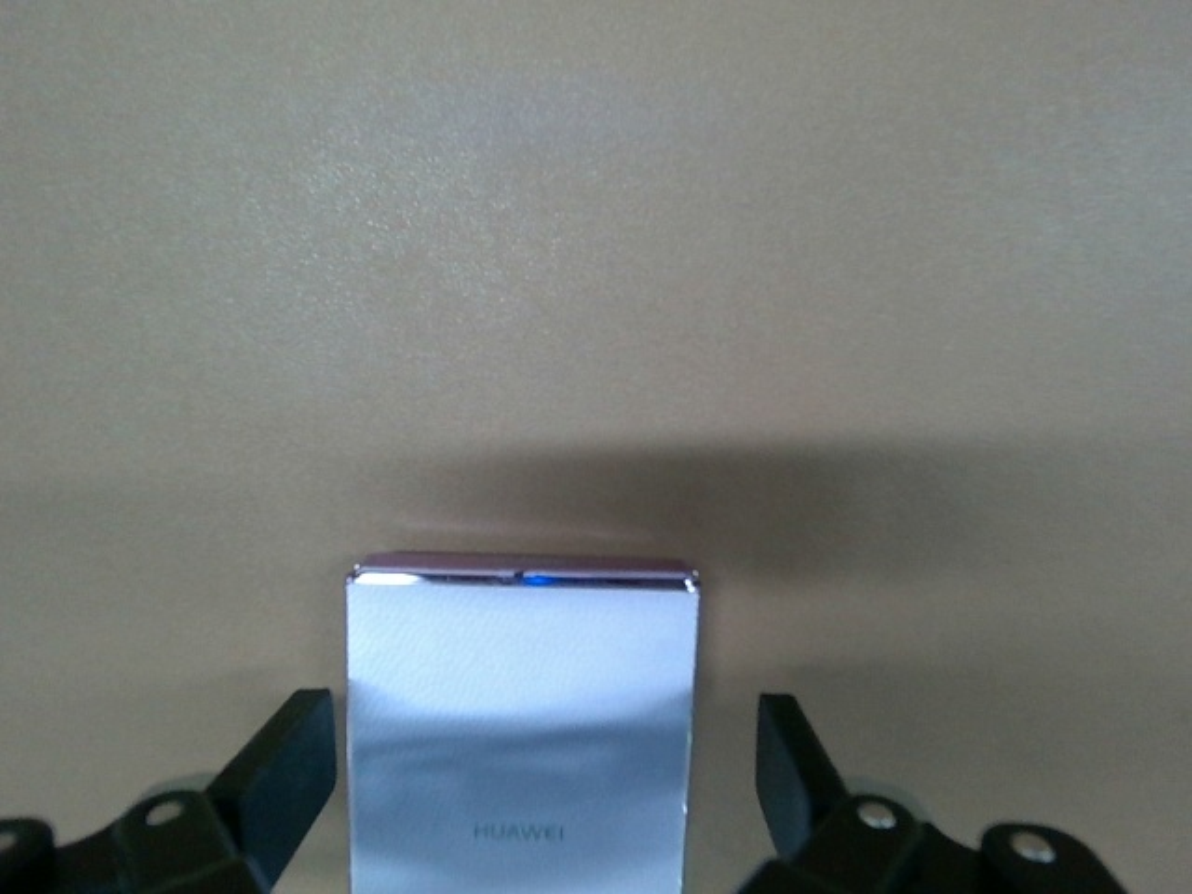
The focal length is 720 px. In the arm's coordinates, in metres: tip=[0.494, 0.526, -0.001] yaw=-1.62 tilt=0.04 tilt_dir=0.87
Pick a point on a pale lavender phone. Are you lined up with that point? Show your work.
Pale lavender phone: pixel (522, 729)
Where the gripper would land: (553, 712)
Offset right in the picture ~ -0.006 m
Offset up in the picture ~ 0.002 m
Picture right, in the arm's axes = (cos(yaw), sin(yaw)) = (cos(-1.62), sin(-1.62)) = (-0.049, -0.999)
Picture up, in the arm's axes = (-sin(yaw), cos(yaw)) = (0.999, -0.049)
Move = offset right * picture right + offset up * picture up = -0.006 * (-0.049, -0.999) + 0.002 * (0.999, -0.049) = (0.002, 0.006) m
Target = tip + move = (0.494, 0.526) + (0.002, 0.006) = (0.496, 0.532) m
Length of the move = sqrt(0.002**2 + 0.006**2) = 0.006 m
Lined up (within 0.02 m)? 0.006 < 0.02, so yes
